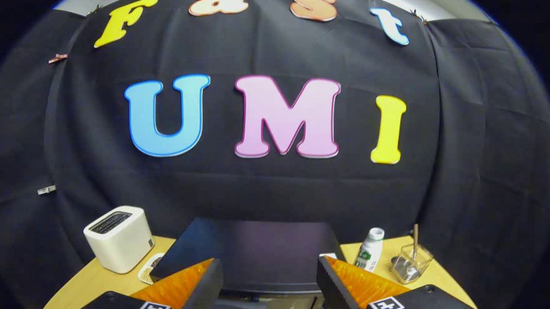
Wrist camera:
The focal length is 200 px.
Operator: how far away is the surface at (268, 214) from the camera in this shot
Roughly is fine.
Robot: 72 cm.
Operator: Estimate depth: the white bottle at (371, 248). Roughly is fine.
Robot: 37 cm.
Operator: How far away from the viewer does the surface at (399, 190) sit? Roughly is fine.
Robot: 76 cm.
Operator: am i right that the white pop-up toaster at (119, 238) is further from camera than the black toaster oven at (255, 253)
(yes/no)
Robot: Yes.
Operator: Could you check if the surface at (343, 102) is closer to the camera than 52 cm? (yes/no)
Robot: No.
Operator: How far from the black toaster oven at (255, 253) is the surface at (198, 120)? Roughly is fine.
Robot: 52 cm.
